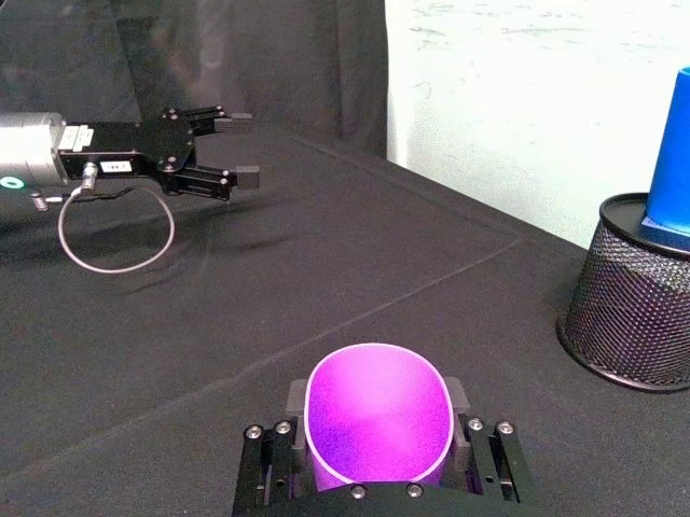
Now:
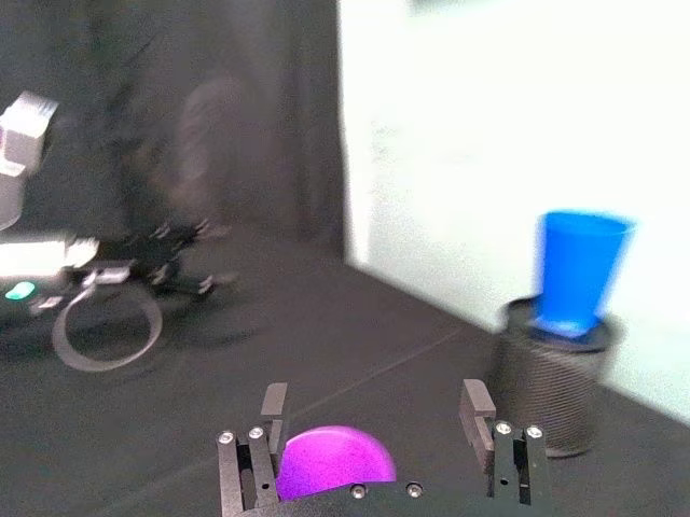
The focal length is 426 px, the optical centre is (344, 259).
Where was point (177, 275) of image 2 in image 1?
[187, 166]
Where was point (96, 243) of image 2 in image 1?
[90, 127]
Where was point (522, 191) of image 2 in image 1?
[608, 71]
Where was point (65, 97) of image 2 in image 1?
out of view
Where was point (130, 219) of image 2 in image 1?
[149, 114]
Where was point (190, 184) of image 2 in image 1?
[211, 74]
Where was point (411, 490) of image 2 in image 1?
on the gripper
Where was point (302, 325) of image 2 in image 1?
[337, 230]
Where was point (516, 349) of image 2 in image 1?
[622, 259]
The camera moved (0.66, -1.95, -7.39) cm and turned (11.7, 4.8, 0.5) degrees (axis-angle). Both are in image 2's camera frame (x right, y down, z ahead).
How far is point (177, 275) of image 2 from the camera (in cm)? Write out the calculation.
In image 1: (187, 166)
Lens distortion: small
Corrected for the turn = (187, 166) rotated by (-11.7, -4.8, -0.5) degrees = (149, 254)
Disparity in x = 149 - 177 = -28 px
Pixels from centre = 149 - 344 = -195 px
Depth = (focal length · move right - pixels from centre · move ahead) / disparity = (426 · 0.66 - (-195) · (-7.39)) / (-28) = (281.16 - 1441.05) / (-28) = -1159.89 / (-28) = 41.4 cm
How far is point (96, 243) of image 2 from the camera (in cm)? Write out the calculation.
In image 1: (90, 127)
Lens distortion: small
Corrected for the turn = (90, 127) rotated by (-11.7, -4.8, -0.5) degrees = (50, 216)
Disparity in x = 50 - 96 = -46 px
Pixels from centre = 50 - 344 = -294 px
Depth = (focal length · move right - pixels from centre · move ahead) / disparity = (426 · 0.66 - (-294) · (-7.39)) / (-46) = (281.16 - 2172.66) / (-46) = -1891.5 / (-46) = 41.1 cm
